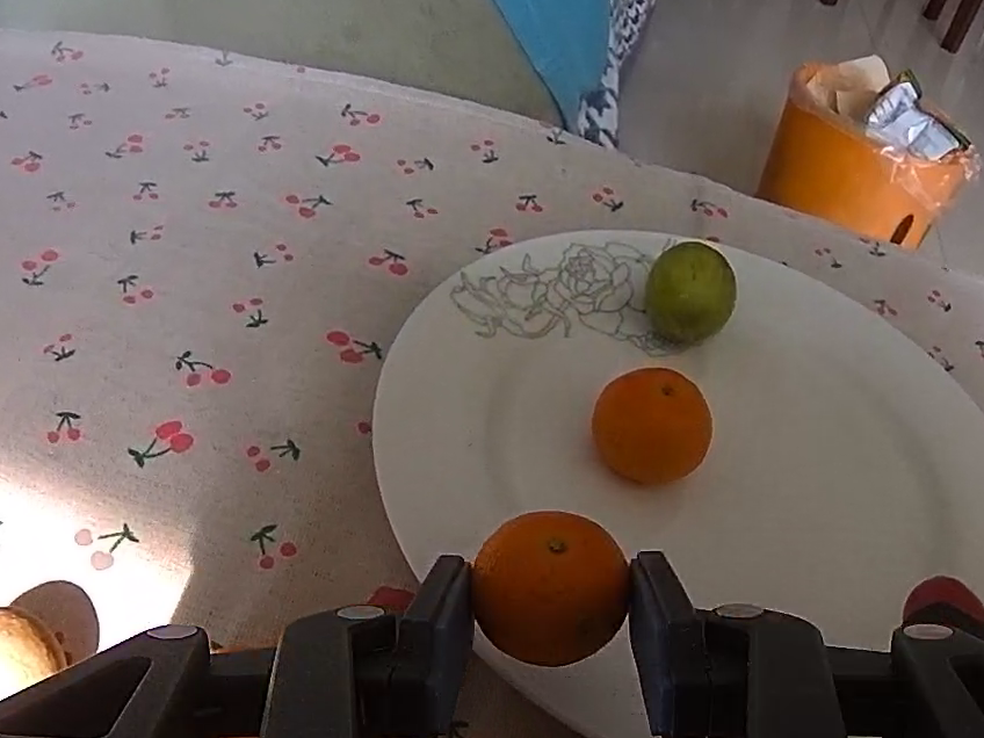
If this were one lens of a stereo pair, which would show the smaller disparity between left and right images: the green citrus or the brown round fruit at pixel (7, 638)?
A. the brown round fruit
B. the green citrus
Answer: B
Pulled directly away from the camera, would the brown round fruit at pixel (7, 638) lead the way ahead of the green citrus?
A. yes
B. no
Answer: B
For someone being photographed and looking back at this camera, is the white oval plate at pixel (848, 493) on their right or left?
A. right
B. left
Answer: B
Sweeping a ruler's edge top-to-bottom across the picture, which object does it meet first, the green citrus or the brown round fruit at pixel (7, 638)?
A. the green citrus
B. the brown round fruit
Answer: A
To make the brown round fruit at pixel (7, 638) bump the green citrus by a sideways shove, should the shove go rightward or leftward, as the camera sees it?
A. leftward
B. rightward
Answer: B
